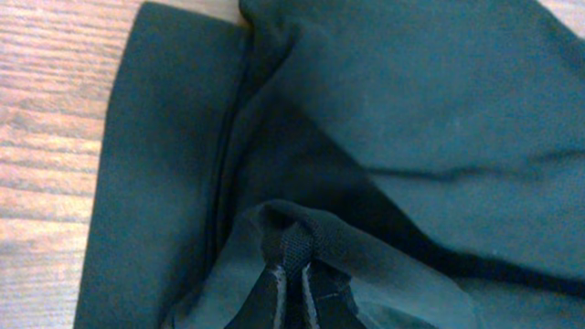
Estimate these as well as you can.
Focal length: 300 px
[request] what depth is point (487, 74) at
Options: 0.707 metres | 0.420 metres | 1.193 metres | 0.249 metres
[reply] 0.249 metres
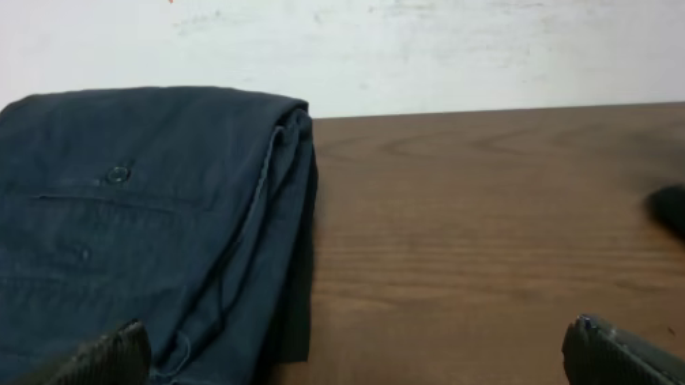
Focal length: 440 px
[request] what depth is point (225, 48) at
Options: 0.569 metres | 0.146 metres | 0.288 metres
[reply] 0.569 metres
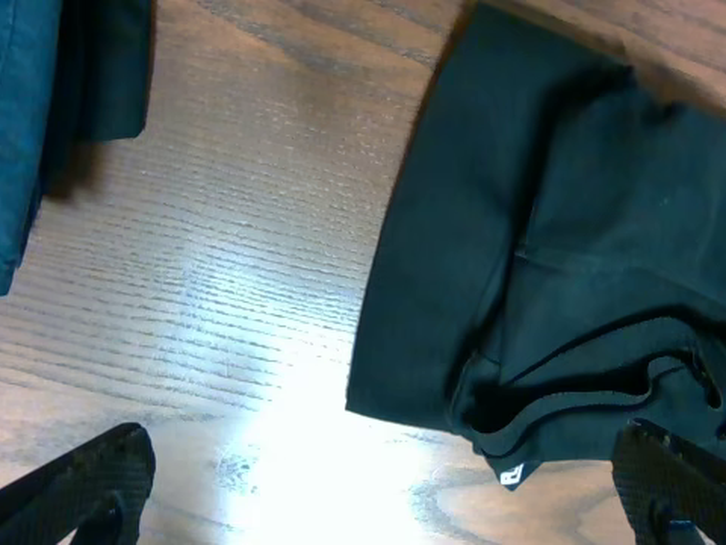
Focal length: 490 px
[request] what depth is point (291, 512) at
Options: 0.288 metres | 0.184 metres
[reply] 0.288 metres
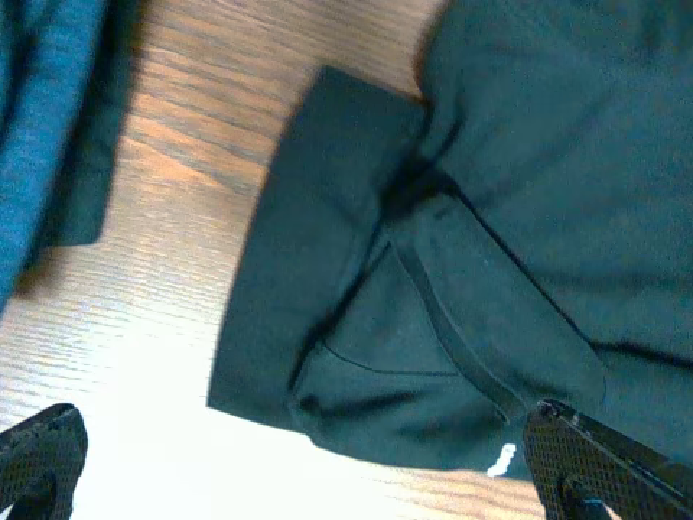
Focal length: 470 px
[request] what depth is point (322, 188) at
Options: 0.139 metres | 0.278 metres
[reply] 0.278 metres
